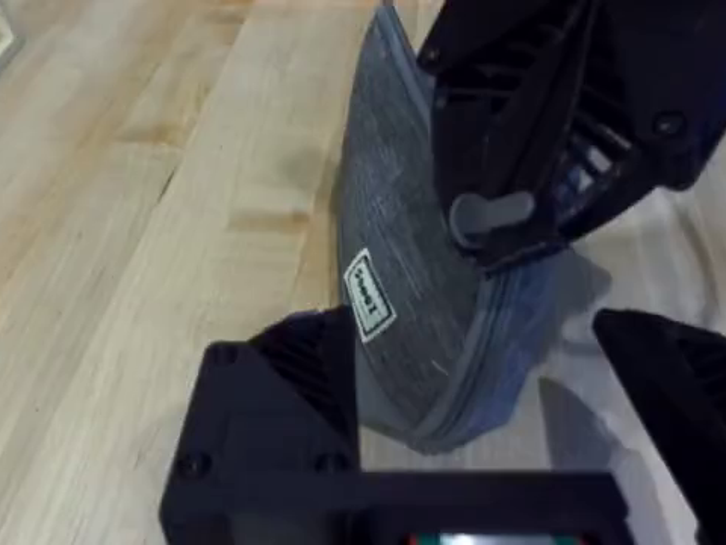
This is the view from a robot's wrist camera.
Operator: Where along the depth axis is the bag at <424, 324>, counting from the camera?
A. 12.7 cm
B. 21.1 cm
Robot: B.
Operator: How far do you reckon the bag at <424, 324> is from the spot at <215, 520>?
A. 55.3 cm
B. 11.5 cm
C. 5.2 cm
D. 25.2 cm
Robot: B.
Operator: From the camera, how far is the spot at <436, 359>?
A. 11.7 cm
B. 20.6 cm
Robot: B.
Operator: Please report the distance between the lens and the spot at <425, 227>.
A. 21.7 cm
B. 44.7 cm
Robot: A.
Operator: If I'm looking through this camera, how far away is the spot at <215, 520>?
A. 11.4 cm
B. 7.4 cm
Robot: A.
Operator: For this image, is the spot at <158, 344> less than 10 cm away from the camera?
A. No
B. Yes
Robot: A.
